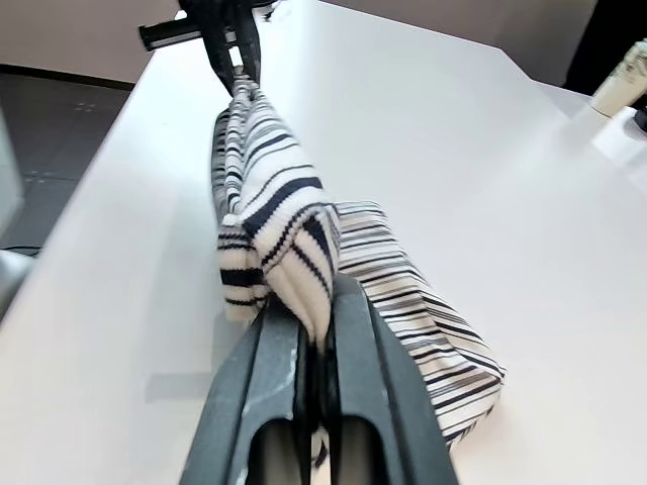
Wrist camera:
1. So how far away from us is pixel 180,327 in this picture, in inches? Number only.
8.6
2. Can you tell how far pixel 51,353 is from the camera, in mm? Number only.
193
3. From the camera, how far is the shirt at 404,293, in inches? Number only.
8.9
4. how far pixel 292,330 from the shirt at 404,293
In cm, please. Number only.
17.4
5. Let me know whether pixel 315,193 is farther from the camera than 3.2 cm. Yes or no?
Yes
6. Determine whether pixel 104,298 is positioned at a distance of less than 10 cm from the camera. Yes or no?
No
